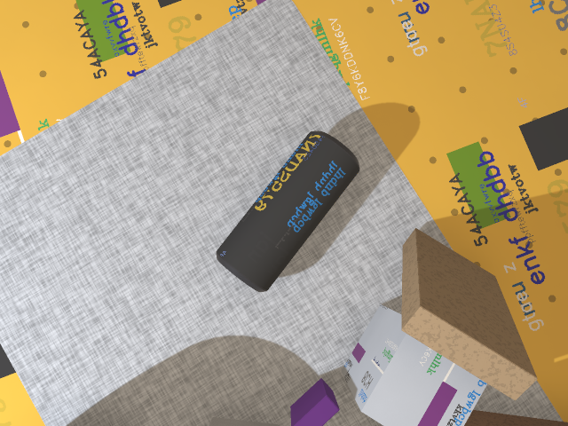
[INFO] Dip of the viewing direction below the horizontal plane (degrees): 85°
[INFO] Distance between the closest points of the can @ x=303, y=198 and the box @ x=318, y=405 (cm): 9 centimetres
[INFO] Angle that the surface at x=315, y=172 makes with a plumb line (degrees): 89°
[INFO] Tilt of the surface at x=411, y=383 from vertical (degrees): 90°
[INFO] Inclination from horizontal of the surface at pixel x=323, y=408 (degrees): 0°
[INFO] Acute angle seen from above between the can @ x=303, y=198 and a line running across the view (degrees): 52°
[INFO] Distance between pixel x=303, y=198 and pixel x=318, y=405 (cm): 16 centimetres
